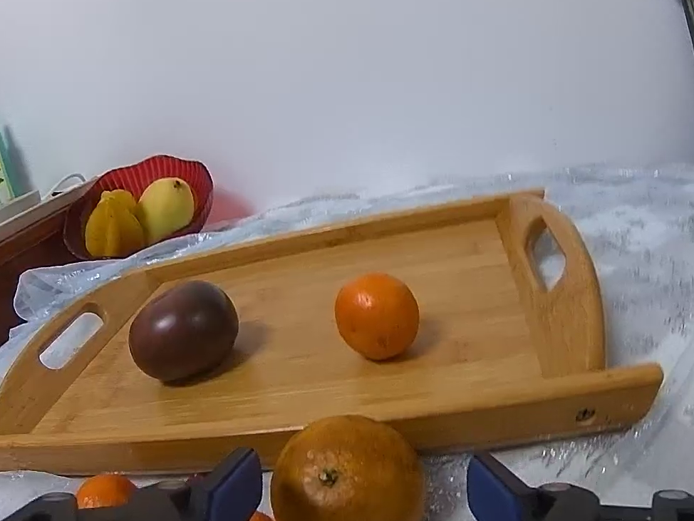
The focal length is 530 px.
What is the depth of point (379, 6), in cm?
62.6
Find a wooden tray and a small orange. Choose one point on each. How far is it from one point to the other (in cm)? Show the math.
Wooden tray: pixel (281, 400), depth ≈ 26.0 cm
Small orange: pixel (377, 316), depth ≈ 24.8 cm
Gap across the image ≈ 6.3 cm
Depth gap = 26.0 − 24.8 = 1.2 cm
Total distance = √(gap across the image² + depth gap²) = √(6.3² + 1.2²) = 6.4 cm
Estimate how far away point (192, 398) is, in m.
0.281
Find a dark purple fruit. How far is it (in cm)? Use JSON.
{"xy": [184, 328], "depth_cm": 27.5}
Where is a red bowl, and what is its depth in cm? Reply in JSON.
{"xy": [142, 211], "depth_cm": 60.9}
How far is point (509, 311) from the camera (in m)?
0.279
